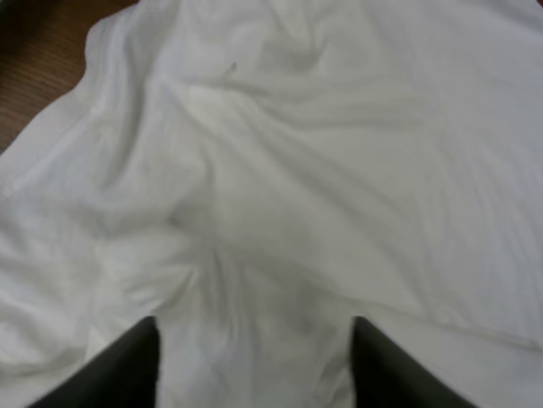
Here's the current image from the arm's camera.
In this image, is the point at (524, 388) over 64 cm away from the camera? no
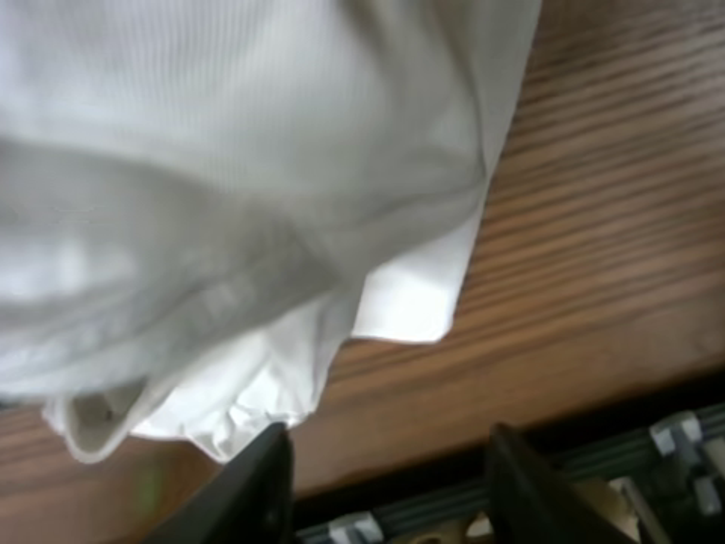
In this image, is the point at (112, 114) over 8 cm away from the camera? yes
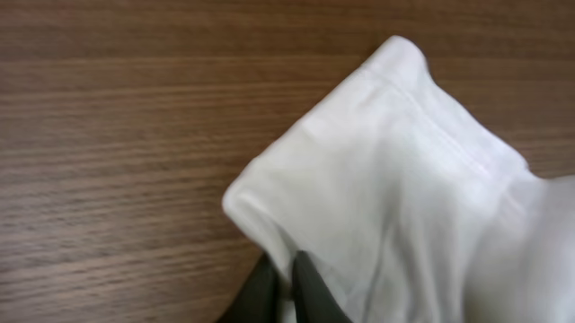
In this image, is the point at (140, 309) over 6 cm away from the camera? yes
